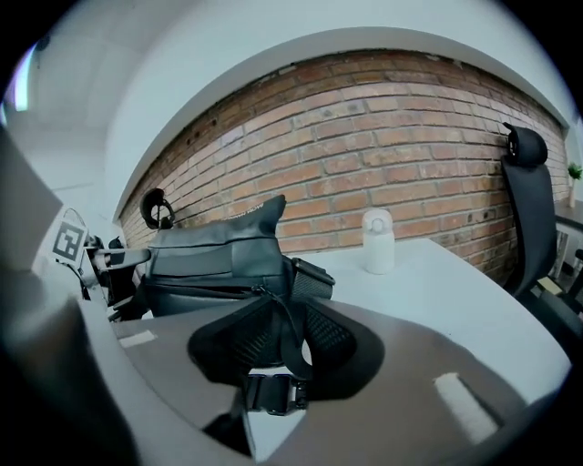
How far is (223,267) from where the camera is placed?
0.140 metres

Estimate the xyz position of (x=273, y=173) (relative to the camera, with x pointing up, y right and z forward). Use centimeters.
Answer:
(19.6, -6.4, 45.3)

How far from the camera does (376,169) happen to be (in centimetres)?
35.9

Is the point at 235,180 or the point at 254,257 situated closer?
the point at 254,257

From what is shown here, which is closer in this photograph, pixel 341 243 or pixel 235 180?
pixel 341 243

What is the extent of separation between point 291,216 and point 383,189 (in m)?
0.314

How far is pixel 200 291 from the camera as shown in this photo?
138 millimetres

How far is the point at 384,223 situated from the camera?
0.232 metres

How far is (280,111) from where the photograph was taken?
0.390m

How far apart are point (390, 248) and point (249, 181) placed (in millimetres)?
487

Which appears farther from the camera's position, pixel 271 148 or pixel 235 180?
pixel 235 180

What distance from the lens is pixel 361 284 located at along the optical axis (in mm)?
259

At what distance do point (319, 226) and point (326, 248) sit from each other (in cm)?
8.0

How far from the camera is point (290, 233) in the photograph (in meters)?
0.489

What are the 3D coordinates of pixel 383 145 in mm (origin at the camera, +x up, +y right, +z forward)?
(259, 280, 333)

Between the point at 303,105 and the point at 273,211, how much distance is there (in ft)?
1.465

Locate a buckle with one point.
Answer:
[271, 393]

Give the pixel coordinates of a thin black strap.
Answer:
(296, 347)

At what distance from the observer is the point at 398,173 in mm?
341
